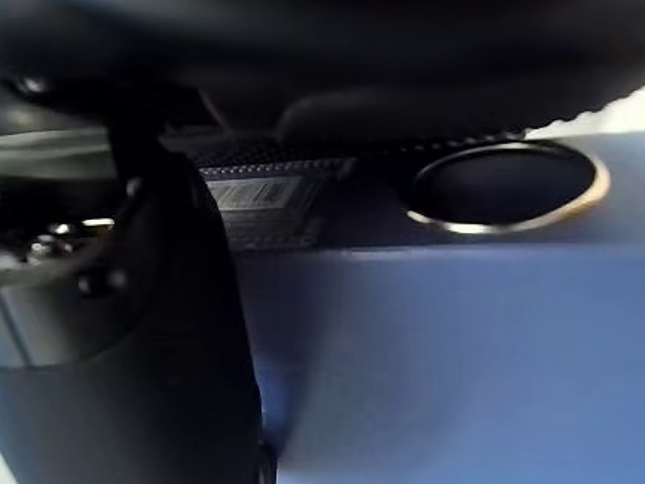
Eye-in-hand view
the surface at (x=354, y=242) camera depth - 68 millimetres.
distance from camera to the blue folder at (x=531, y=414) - 77 millimetres.
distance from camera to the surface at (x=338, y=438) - 89 millimetres.
